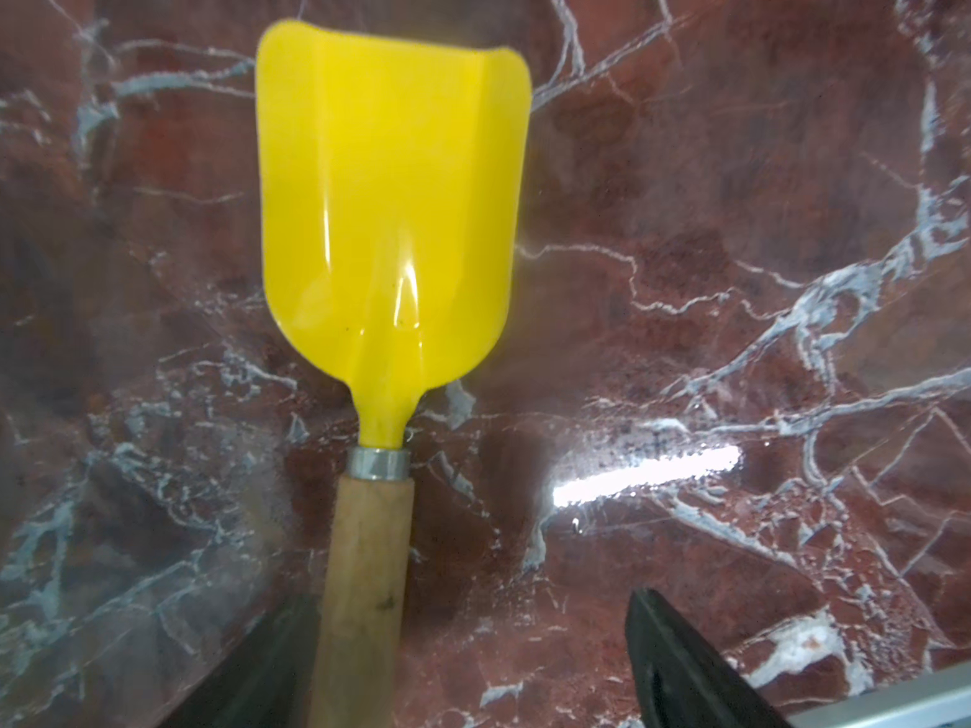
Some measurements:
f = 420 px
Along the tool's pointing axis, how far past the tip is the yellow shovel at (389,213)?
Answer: To be level with the yellow shovel at (389,213), the gripper must still advance 56 mm.
